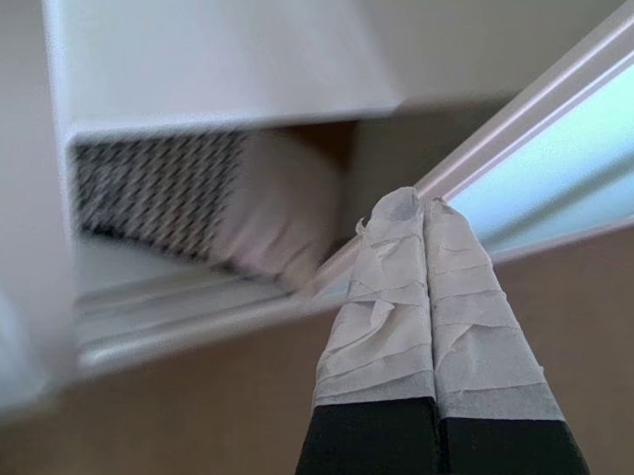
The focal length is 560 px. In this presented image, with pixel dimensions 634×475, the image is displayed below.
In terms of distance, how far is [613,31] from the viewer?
32.5 cm

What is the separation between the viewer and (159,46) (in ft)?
1.495

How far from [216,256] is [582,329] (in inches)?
35.02

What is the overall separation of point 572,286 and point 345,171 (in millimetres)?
708

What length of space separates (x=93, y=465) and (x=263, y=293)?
0.347 meters

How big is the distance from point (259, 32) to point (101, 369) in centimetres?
57.6

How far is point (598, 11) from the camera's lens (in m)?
0.709

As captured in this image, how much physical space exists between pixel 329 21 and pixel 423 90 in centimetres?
11.1

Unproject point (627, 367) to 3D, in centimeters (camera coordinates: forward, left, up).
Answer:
(125.6, -72.9, -30.6)

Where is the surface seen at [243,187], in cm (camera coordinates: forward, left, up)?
(83.7, 10.6, 7.4)

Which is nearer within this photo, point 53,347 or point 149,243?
point 53,347

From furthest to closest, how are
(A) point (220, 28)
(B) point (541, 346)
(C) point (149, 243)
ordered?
(B) point (541, 346) → (C) point (149, 243) → (A) point (220, 28)

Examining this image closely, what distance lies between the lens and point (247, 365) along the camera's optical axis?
3.139ft

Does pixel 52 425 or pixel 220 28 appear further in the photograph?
pixel 52 425

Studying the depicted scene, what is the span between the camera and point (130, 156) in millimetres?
809

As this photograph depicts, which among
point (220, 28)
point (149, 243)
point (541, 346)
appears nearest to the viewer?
point (220, 28)

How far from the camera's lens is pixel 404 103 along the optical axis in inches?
20.86

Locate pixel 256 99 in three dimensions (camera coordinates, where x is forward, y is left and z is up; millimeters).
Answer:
(474, 49, 115)

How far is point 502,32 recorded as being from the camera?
24.52 inches

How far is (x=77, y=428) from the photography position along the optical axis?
83.6 cm

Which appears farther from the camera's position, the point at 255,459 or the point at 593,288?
the point at 593,288

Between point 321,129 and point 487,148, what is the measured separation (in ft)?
1.577

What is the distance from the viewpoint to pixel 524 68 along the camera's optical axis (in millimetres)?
616
